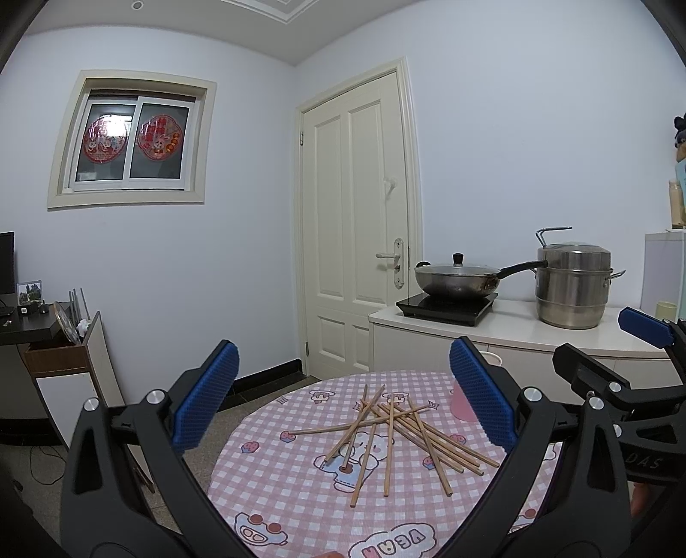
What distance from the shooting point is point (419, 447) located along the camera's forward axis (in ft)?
1.060

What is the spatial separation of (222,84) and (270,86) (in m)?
0.408

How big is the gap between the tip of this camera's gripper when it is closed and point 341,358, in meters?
1.629

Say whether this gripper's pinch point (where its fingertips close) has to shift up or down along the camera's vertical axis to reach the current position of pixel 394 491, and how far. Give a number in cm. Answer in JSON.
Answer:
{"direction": "down", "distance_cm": 25.1}

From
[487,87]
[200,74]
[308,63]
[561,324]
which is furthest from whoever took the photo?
[308,63]

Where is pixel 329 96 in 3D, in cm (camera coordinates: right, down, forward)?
(-11.2, -114.1, 154.7)

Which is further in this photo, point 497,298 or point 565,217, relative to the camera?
point 497,298

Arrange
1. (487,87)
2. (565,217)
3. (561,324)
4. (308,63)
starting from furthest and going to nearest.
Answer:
(308,63)
(487,87)
(565,217)
(561,324)

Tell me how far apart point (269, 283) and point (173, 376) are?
90.7cm

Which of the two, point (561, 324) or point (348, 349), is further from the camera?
point (348, 349)

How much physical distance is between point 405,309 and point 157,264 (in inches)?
51.55

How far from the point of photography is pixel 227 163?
1.491 metres

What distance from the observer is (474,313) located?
67.6cm

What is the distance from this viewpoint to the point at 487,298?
816 millimetres

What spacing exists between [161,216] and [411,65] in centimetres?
163.8

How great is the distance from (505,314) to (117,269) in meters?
1.789

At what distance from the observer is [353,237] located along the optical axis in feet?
4.970

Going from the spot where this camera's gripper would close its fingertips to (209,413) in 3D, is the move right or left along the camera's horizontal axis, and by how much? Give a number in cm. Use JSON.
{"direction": "left", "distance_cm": 5.2}

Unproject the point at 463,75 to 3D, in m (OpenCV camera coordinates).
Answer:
(0.578, -0.924, 0.959)

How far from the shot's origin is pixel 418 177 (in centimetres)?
120.3

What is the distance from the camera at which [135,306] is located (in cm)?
111.2

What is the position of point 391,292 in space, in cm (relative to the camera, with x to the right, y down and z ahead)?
(24.0, 14.5, 136.2)

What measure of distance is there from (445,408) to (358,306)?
1.117m

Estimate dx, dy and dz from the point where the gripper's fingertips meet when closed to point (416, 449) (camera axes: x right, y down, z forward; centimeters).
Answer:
(10.8, 24.2, 18.8)

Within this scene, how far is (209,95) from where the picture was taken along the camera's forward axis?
1.316 meters

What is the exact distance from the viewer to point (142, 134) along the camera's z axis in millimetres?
1118
